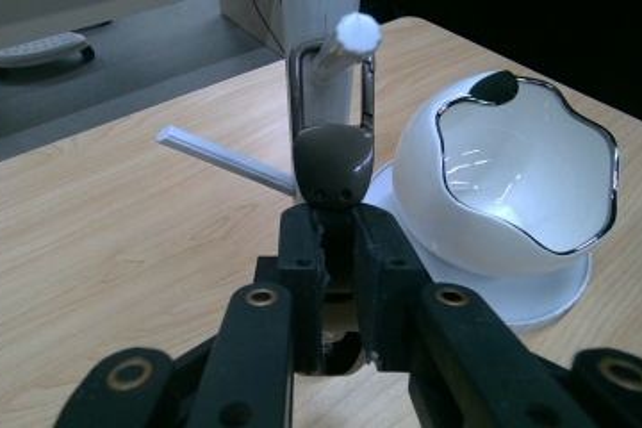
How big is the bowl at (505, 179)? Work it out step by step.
Actual size: about 12.2 cm
Edge pixels: (421, 109), (591, 251)
Size in the image = sqrt((591 - 421)^2 + (251 - 109)^2) = 222 px
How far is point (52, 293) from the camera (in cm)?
27.2
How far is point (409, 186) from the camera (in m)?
0.235
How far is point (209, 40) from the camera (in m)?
1.687
